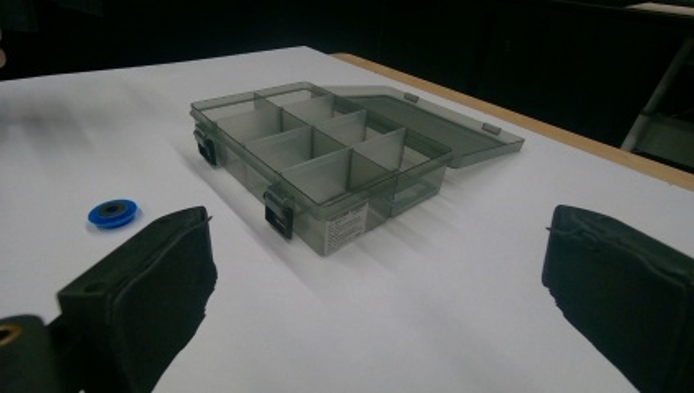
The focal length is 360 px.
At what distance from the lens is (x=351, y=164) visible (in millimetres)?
272

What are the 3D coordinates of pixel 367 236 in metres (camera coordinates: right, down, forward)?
(0.015, 0.028, 0.250)

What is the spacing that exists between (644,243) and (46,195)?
0.341 m

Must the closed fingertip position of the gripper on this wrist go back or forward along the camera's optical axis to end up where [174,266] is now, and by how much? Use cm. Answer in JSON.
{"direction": "back", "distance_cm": 4.1}

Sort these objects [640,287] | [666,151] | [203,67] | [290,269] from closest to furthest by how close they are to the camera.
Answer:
[640,287]
[290,269]
[203,67]
[666,151]

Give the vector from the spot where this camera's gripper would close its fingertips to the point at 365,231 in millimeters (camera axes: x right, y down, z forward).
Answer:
(5, 18, 136)

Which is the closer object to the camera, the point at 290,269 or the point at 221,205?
the point at 290,269

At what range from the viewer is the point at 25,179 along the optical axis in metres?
0.277

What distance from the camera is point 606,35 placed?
1292mm

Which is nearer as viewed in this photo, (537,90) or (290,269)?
(290,269)

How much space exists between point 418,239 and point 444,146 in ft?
0.262

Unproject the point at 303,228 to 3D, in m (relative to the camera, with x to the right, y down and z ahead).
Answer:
(-0.028, 0.021, 0.231)

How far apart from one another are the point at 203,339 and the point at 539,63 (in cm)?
163.5

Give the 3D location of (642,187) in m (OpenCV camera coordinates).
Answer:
(0.284, -0.008, 0.338)

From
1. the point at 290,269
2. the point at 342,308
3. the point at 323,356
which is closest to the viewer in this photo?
the point at 323,356

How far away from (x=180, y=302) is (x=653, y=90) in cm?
176.3

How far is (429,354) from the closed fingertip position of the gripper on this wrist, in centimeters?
10.7

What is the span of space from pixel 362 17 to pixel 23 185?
1.366 meters

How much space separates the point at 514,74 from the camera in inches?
58.57

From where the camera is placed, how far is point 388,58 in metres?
1.624

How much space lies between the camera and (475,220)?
0.275 metres

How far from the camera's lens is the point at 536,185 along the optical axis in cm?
32.4

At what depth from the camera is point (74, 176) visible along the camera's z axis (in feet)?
0.938

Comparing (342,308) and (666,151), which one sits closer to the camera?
(342,308)

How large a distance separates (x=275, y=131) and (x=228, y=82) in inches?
8.41

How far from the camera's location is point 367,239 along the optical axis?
24.8cm

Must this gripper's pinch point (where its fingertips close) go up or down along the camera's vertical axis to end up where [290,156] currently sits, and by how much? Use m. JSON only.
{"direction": "up", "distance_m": 0.040}
